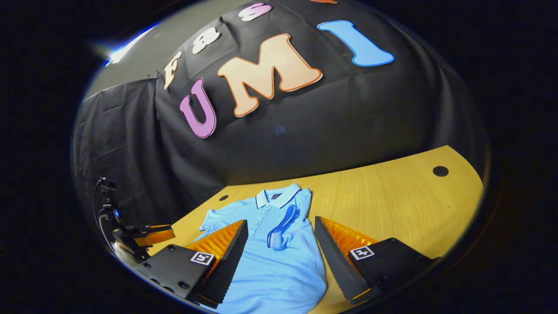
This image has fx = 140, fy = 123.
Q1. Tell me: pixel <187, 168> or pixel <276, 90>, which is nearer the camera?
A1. pixel <276, 90>

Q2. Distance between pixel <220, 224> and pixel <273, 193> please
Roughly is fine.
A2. 23 centimeters

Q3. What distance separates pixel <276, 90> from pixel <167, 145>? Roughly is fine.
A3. 94 centimeters

